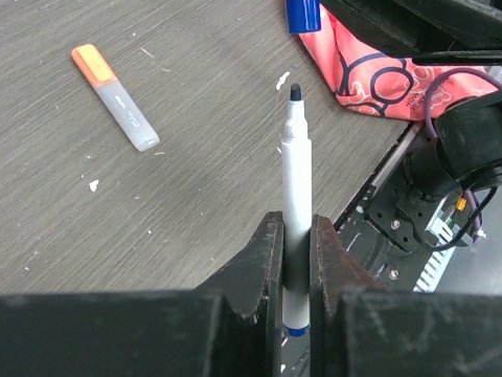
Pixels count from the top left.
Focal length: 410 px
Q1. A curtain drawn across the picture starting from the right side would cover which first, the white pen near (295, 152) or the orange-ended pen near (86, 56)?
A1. the white pen

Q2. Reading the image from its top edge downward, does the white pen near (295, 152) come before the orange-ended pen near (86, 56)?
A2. no

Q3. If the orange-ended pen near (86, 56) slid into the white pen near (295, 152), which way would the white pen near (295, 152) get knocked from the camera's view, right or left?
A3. right

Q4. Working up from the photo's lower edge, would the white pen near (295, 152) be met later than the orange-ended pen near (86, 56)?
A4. no

